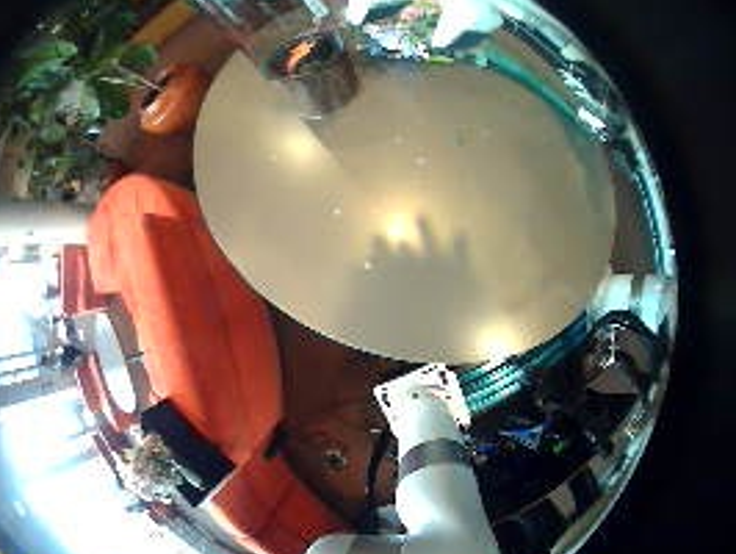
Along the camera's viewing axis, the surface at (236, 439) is 55.9 centimeters out.
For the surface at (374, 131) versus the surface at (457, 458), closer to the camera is the surface at (457, 458).
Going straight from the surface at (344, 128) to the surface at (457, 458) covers 45.0 centimeters.
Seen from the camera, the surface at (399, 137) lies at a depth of 26.9 centimeters.
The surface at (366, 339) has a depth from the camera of 27.6 centimeters.
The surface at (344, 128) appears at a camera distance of 27.4 centimeters.
